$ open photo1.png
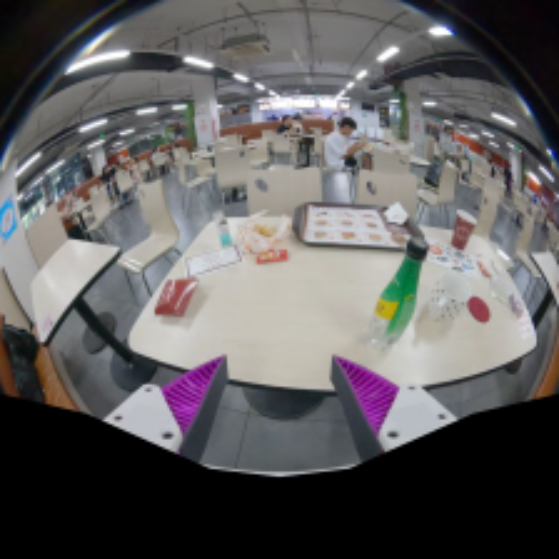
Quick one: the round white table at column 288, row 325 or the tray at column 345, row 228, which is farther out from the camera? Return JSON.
{"result": "tray"}

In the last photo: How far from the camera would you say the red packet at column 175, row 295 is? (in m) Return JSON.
{"result_m": 0.437}

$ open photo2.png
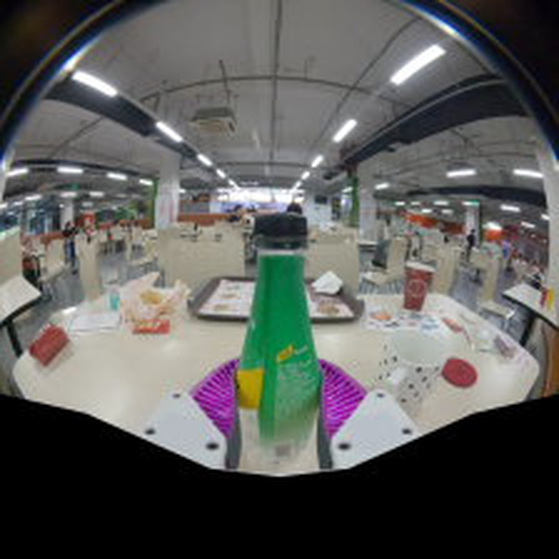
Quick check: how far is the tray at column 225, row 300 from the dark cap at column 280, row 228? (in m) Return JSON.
{"result_m": 0.465}

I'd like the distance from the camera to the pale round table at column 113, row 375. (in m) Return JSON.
{"result_m": 0.223}

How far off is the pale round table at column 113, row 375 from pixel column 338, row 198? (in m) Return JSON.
{"result_m": 7.955}

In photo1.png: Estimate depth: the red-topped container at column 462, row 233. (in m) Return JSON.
{"result_m": 0.517}

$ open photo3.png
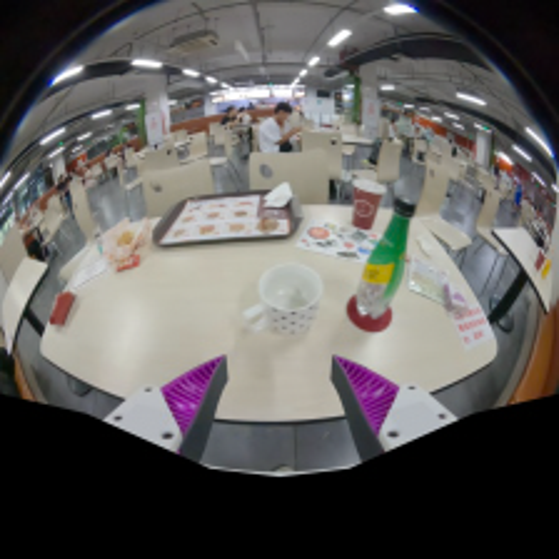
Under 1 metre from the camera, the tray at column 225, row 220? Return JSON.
{"result": true}

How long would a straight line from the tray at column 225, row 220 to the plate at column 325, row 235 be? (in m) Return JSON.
{"result_m": 0.277}

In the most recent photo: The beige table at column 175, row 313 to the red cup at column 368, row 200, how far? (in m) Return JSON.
{"result_m": 0.510}

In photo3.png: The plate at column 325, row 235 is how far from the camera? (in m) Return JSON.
{"result_m": 0.541}

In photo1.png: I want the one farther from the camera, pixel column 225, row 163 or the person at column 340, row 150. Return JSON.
{"result": "person at column 340, row 150"}

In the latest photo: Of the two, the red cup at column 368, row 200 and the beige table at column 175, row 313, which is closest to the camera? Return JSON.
{"result": "beige table"}

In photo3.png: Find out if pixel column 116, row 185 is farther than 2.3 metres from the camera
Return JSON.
{"result": true}

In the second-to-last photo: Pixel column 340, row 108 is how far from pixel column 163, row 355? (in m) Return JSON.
{"result_m": 4.946}

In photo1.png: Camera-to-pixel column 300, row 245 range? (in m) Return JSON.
{"result_m": 0.614}

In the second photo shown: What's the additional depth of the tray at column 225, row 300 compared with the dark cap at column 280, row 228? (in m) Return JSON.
{"result_m": 0.437}

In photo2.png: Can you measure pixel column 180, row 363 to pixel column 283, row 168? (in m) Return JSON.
{"result_m": 8.063}

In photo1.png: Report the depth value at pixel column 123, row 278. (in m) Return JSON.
{"result_m": 1.876}

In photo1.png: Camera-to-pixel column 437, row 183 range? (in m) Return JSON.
{"result_m": 1.900}

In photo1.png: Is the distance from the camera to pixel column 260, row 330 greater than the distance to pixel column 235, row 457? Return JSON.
{"result": false}

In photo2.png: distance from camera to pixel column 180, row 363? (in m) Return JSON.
{"result_m": 0.293}

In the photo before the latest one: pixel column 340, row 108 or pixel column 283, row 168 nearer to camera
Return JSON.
{"result": "pixel column 340, row 108"}

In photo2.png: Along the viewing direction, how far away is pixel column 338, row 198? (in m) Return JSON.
{"result_m": 7.229}

